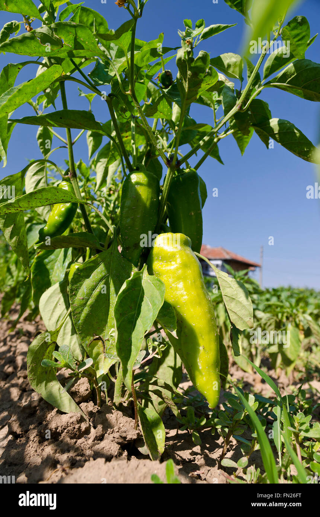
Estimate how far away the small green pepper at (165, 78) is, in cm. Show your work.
Opposite edges: (166, 69), (166, 88)
Physical size ≈ 2.1 cm
Size in pixels = 88 − 69 = 19 px
Focal length ≈ 340 px
Depth = focal length × physical size ÷ size in pixels = 340 × 2.1 ÷ 19 = 37.6 cm
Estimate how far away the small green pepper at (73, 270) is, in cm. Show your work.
Opposite edges: (81, 263), (68, 281)
Physical size ≈ 2.3 cm
Size in pixels = √((81 − 68)² + (281 − 263)²) = 22 px
Depth = focal length × physical size ÷ size in pixels = 340 × 2.3 ÷ 22 = 35.5 cm
